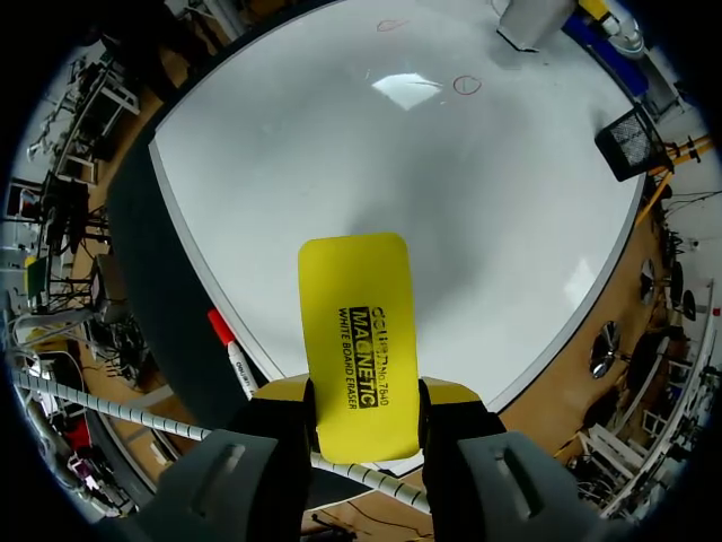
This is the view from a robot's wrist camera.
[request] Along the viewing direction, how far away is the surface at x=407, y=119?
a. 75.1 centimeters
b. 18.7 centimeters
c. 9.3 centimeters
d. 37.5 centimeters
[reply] b
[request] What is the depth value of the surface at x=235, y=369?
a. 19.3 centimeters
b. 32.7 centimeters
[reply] a
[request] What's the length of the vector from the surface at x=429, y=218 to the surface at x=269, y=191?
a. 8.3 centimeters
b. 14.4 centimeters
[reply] b
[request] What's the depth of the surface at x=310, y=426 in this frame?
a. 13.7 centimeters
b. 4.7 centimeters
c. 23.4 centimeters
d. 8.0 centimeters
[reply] d
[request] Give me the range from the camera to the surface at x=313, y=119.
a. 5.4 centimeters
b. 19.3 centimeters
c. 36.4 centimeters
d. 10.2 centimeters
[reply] b
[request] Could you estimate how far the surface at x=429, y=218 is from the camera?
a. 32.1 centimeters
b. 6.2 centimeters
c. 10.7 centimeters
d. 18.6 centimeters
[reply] d
